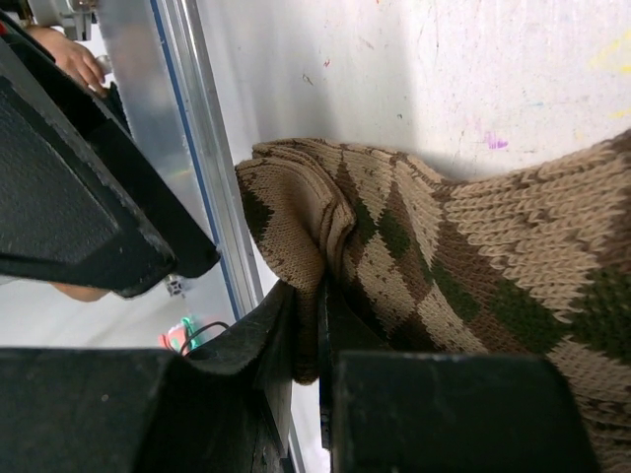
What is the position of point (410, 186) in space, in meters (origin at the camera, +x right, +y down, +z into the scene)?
(0.020, -0.011, 0.090)

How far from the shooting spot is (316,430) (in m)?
0.266

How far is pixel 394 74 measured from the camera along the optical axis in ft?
0.323

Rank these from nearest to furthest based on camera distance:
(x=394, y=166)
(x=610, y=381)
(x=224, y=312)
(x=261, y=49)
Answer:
(x=610, y=381)
(x=394, y=166)
(x=261, y=49)
(x=224, y=312)

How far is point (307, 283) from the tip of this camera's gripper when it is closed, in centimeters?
2.4

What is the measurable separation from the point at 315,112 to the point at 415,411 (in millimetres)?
122

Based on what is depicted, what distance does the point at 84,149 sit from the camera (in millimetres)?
83

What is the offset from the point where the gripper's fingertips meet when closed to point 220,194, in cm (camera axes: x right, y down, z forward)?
(-6.9, -4.7, 13.1)

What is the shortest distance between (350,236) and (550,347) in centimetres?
6.5

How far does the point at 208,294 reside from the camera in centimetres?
47.3

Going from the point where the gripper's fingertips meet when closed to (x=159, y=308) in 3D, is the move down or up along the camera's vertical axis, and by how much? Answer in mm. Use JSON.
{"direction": "down", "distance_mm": 261}

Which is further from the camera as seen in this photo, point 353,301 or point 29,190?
point 353,301

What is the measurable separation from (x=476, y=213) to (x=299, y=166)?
0.066 m

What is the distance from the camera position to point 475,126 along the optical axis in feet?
0.271

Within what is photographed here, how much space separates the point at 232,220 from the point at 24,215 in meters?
0.197

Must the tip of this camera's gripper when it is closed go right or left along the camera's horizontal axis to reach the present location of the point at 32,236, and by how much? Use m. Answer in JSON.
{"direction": "left", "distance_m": 0.055}

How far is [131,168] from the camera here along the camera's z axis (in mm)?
142

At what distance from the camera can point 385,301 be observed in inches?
4.34

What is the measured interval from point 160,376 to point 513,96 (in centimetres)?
7.5

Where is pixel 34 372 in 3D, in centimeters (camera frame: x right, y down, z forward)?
(-2.5, 1.2, 3.3)

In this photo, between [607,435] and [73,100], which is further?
[73,100]

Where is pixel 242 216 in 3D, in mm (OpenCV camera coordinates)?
(-55, -12, 262)

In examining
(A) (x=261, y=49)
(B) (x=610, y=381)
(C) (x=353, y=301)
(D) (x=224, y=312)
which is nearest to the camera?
(B) (x=610, y=381)

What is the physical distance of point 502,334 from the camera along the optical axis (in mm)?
75

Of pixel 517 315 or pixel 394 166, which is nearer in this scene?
pixel 517 315

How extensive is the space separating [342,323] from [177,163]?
342 millimetres

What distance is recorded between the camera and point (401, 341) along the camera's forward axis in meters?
0.108
